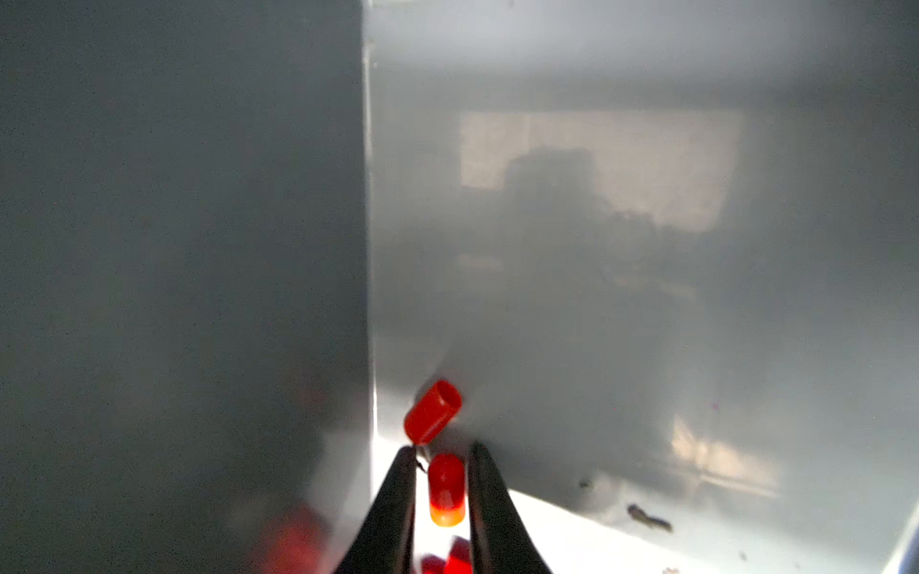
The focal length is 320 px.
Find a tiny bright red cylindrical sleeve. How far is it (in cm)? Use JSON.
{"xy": [438, 405], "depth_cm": 9.1}
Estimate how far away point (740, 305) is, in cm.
6.8
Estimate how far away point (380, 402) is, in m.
0.102
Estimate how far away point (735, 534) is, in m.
0.078
